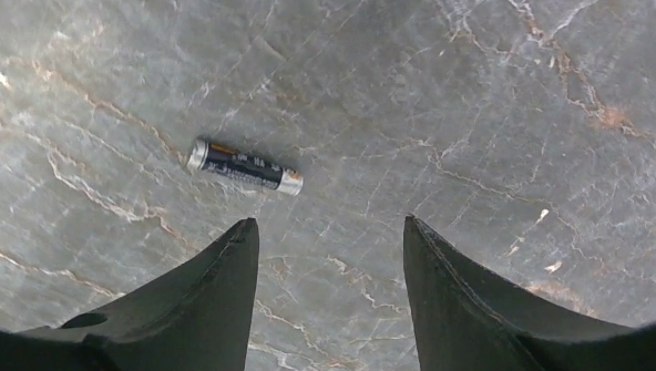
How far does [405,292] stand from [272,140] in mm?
119

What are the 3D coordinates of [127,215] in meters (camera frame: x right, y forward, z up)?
(-0.074, 0.178, -0.011)

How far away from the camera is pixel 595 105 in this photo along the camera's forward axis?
0.690 ft

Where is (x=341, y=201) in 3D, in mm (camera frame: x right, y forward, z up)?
(6, 202, -6)

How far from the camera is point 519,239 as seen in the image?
0.821 ft

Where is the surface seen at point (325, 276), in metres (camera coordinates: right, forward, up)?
(-0.001, 0.225, -0.042)

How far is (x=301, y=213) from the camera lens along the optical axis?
0.199 metres

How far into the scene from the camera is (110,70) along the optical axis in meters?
0.146

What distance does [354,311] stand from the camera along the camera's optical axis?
0.246 m

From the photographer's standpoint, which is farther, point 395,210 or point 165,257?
point 395,210

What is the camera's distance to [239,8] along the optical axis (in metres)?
0.146

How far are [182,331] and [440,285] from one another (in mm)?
49

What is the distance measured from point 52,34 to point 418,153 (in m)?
0.135

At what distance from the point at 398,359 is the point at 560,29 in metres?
0.198

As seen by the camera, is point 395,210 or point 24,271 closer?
point 24,271

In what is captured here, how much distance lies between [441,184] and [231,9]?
11.7cm

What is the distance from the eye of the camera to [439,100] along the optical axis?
0.186 m

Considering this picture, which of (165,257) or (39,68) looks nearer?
(39,68)

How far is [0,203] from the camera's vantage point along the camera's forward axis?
0.161 metres

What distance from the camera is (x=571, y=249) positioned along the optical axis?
26.9 cm

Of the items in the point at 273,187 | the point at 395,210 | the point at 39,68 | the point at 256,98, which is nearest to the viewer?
the point at 39,68

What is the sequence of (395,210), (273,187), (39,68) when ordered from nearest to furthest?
(39,68) → (273,187) → (395,210)

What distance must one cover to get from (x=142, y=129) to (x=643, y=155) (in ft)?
0.774
